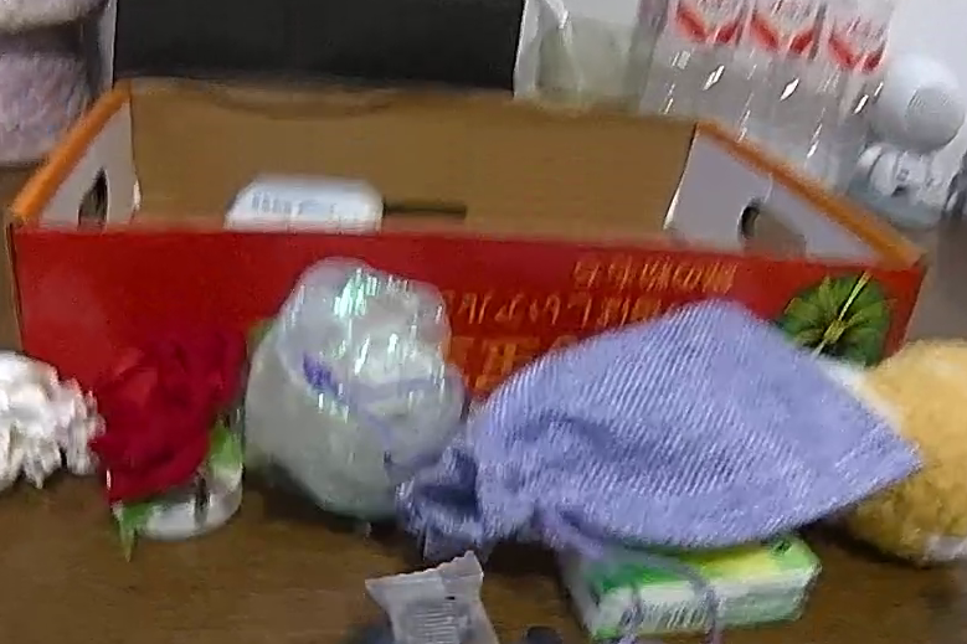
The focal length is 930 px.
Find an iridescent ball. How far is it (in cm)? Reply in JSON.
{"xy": [353, 384], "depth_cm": 23.9}
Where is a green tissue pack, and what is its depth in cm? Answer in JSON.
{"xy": [694, 582], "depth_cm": 23.4}
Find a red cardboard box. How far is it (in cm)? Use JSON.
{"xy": [166, 284], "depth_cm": 27.7}
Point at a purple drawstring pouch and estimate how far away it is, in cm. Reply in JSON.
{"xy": [663, 433], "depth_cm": 24.1}
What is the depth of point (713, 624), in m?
0.24
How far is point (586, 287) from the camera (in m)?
0.30
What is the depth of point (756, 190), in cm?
45.6
